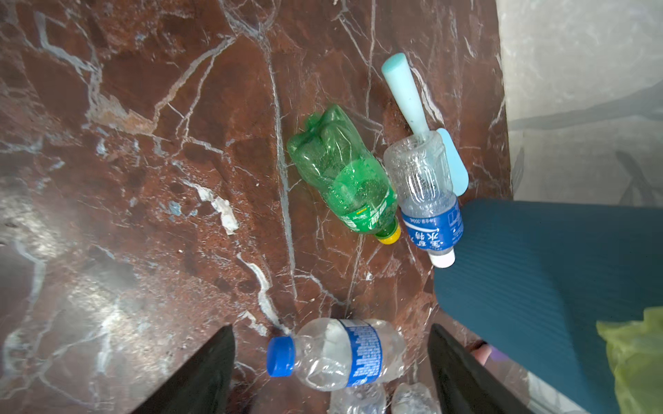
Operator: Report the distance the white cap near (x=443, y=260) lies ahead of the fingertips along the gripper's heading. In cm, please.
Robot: 17.4 centimeters in the pointing direction.
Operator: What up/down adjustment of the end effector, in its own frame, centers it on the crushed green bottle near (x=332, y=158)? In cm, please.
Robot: Shift 3.8 centimeters up.
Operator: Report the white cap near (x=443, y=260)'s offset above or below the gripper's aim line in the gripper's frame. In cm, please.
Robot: Move the gripper 10.5 centimeters down.
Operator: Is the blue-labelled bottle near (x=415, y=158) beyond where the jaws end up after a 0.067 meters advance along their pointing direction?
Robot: Yes
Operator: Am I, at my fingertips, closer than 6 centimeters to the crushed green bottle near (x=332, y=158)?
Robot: No
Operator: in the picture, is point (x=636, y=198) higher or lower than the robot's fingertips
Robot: Point (x=636, y=198) is higher in the picture.
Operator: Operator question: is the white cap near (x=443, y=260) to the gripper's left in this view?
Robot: No
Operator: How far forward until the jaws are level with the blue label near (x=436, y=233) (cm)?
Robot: 15.9 centimeters in the pointing direction.
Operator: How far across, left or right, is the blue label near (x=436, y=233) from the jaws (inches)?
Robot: Around 4.8 inches right.
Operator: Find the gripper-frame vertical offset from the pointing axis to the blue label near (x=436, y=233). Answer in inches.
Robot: Move the gripper 2.2 inches down.
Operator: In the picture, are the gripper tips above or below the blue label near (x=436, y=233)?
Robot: The gripper tips appear below the blue label near (x=436, y=233) in the picture.
